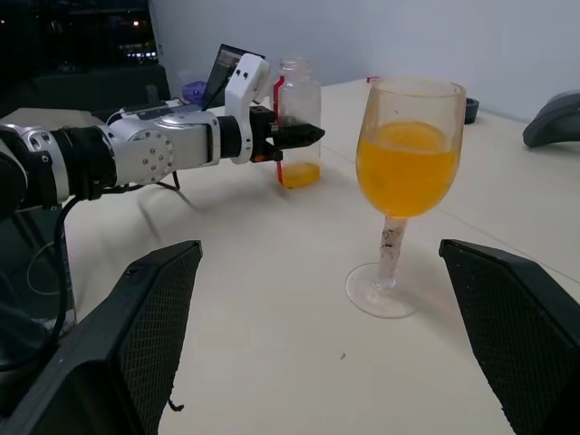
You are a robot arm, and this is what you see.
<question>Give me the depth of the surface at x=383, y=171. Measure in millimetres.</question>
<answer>224mm</answer>
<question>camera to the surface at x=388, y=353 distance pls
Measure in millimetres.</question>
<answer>257mm</answer>
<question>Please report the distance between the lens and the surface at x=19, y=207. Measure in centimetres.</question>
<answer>28.8cm</answer>
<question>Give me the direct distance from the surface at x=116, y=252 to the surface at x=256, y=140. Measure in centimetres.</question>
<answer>19.1cm</answer>
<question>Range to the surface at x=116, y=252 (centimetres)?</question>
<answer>36.3cm</answer>
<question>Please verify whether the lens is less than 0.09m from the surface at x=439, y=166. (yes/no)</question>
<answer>no</answer>
